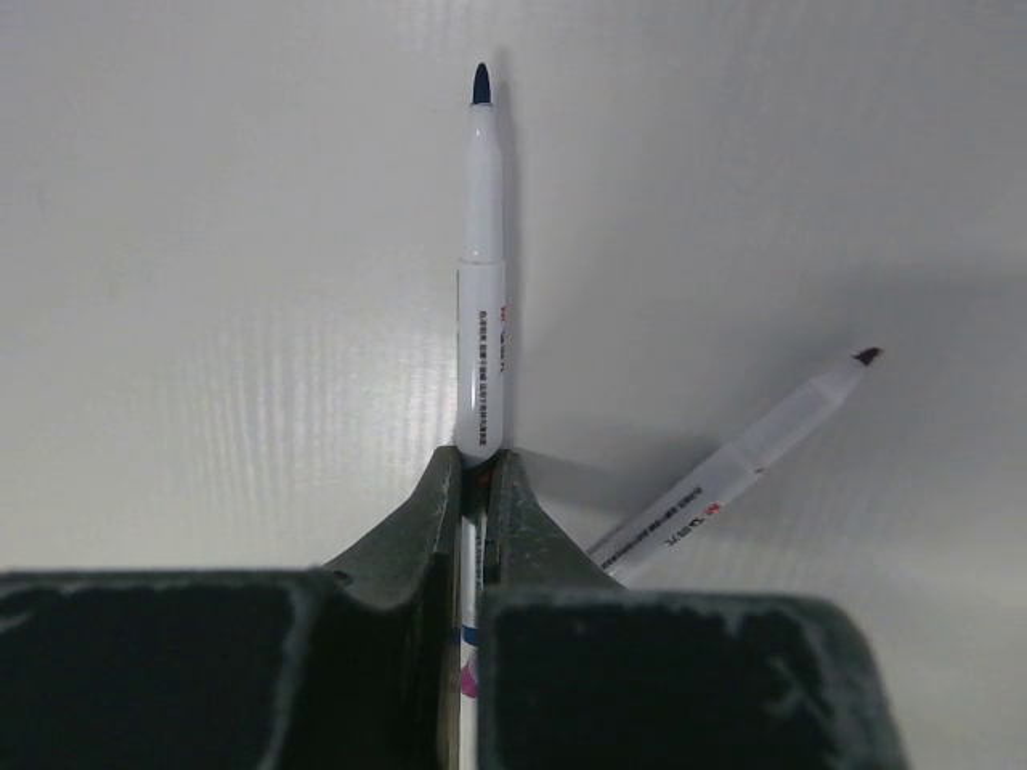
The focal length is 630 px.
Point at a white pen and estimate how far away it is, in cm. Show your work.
Position in the image: (621, 552)
Endpoints: (728, 445), (756, 480)
Size in the image = sqrt((756 - 728)**2 + (480 - 445)**2) = 45 px
True size ~ 1.0 cm
Depth = focal length * true size / size in the image = 630 * 1.0 / 45 = 14.0 cm
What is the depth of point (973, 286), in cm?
11.7
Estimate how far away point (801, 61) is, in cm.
11.1
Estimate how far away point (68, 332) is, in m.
0.17
